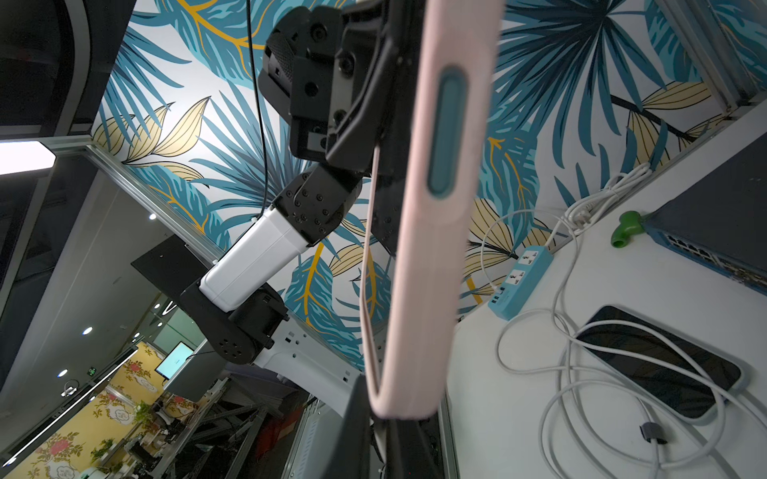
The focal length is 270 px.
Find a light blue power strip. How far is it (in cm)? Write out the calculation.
Position in the image: (515, 290)
Edge pixels: (498, 316), (542, 246)
Size in pixels = √((542 − 498)² + (316 − 246)²) = 83 px
Real size ≈ 16.5 cm
Distance = focal length × real size ÷ size in pixels = 270 × 16.5 ÷ 83 = 53.7 cm
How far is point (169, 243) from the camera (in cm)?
77.7
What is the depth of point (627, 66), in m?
0.50
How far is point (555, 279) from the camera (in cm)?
51.5
